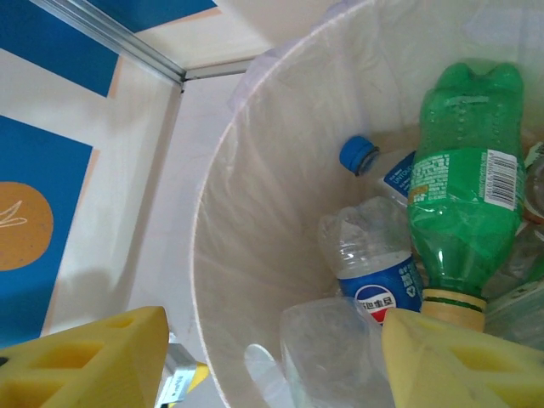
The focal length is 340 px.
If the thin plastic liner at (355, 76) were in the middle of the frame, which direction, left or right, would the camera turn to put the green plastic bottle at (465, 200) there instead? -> right
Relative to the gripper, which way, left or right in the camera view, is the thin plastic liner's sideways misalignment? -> right
